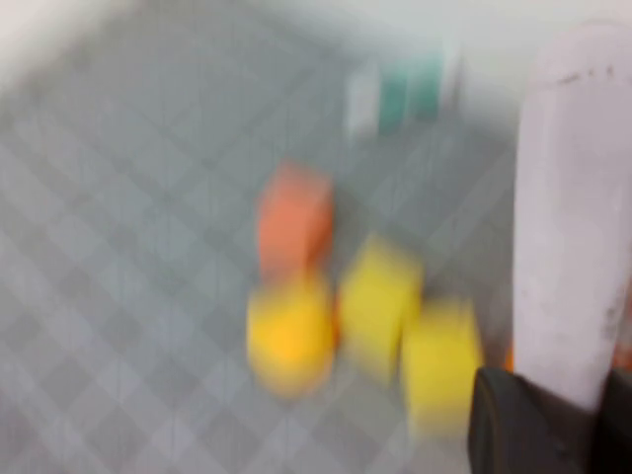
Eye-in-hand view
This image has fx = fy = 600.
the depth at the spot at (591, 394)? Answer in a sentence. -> From where the picture was taken, the spot at (591, 394) is about 0.094 meters away.
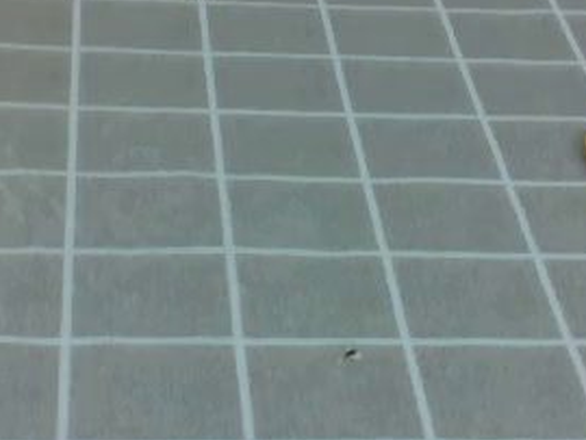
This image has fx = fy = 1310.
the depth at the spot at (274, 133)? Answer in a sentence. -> From where the picture was taken, the spot at (274, 133) is about 0.483 meters away.
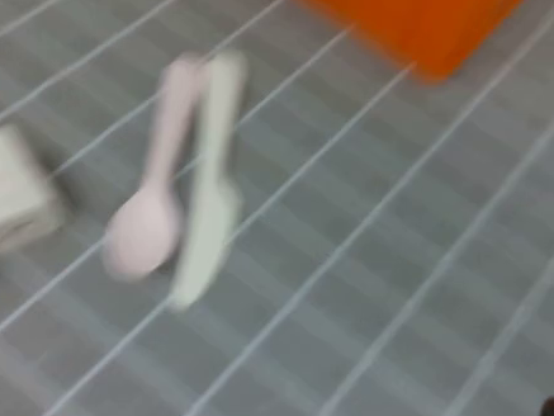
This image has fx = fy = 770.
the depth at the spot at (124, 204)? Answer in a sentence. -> From where the picture was taken, the spot at (124, 204) is about 0.421 meters away.
